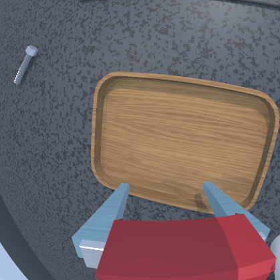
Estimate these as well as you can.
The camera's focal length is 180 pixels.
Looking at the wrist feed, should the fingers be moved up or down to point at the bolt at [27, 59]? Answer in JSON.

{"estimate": "up"}

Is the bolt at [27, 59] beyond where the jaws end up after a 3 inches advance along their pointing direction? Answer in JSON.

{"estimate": true}

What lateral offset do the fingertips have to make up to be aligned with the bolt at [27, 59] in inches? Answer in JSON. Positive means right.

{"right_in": -8.7}

